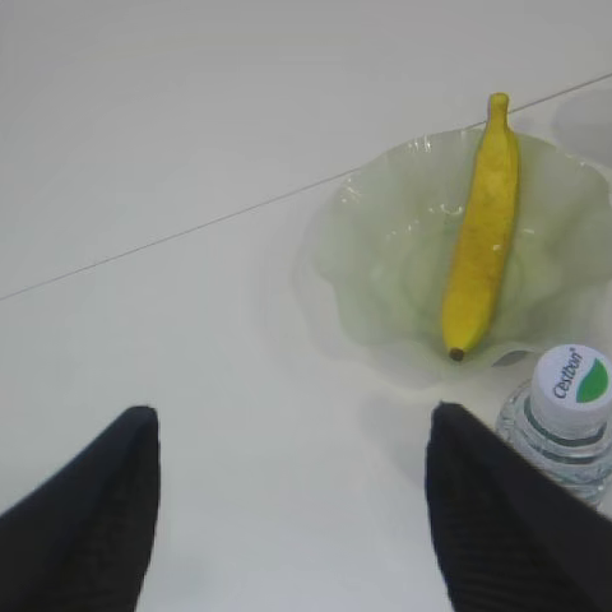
How much more forward travel do the fingers need to be level with the banana?
Answer: 0.362 metres.
Approach-axis distance from fingertips to the pale green plate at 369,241, please.
Answer: 0.396 metres.
Must the end effector translate rightward to align with the pale green plate? Answer yes or no.
Answer: Yes.
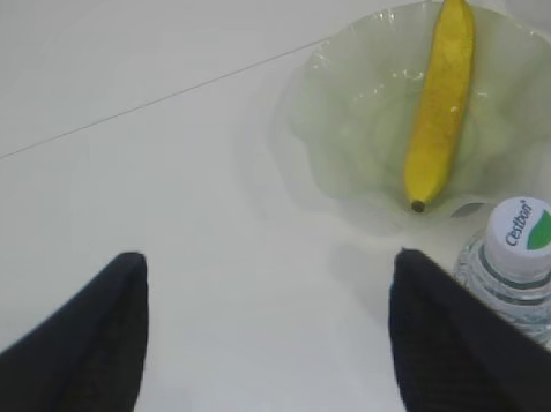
How much more forward travel do the fingers need to be level with the plate at 349,127?
Answer: 0.387 metres.
Must the end effector translate rightward to align with the plate at 349,127? Answer yes or no.
Answer: Yes.
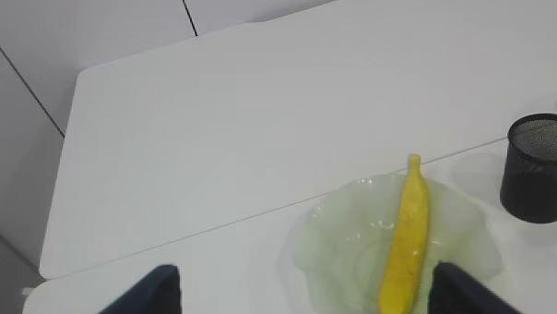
How much more forward travel do the fingers need to be level with the plate at 337,247?
Answer: 0.392 metres.
Must the end effector translate rightward to align with the plate at 337,247? Answer yes or no.
Answer: Yes.
